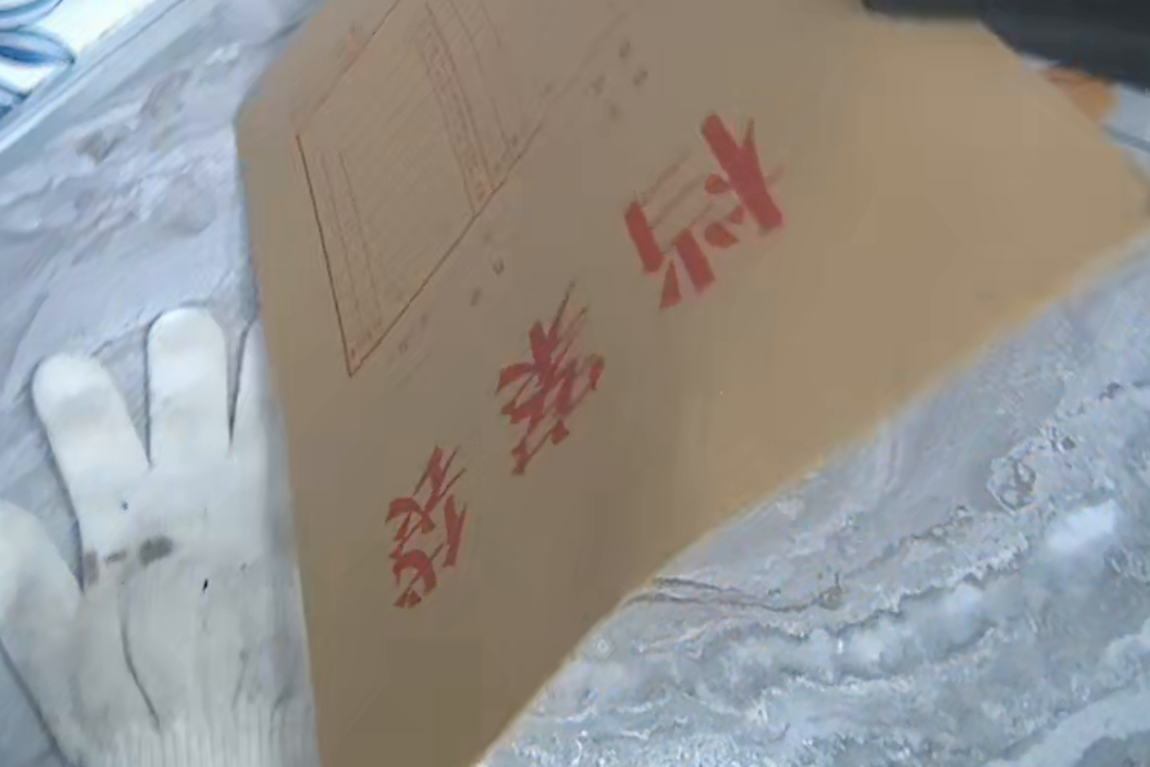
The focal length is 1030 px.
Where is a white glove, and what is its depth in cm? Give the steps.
Pixel: (161, 669)
Endpoints: (4, 646), (294, 603)
Apparent size = sqrt((294 - 4)**2 + (646 - 603)**2) = 293 px
Physical size ~ 9.5 cm
Depth = focal length * physical size / apparent size = 1030 * 9.5 / 293 = 33.4 cm
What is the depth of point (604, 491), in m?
0.24
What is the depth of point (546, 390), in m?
0.27
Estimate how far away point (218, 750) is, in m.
0.32
